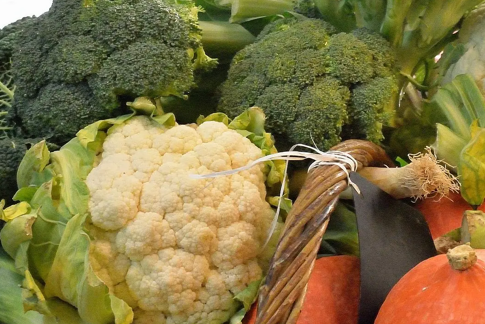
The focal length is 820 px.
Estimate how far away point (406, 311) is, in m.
0.544
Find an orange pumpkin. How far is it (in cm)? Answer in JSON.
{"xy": [456, 209], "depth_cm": 72.7}
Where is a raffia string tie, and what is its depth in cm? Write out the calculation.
Pixel: (289, 157)
Edge pixels: (188, 176), (356, 160)
Apparent size = √((356 - 188)² + (176 - 160)²) = 169 px
True size ≈ 13.0 cm
Depth = focal length × true size / apparent size = 820 × 13.0 / 169 = 63.1 cm
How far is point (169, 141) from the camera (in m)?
0.672
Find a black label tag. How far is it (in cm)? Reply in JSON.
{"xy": [382, 258], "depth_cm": 62.0}
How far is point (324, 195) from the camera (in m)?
0.584
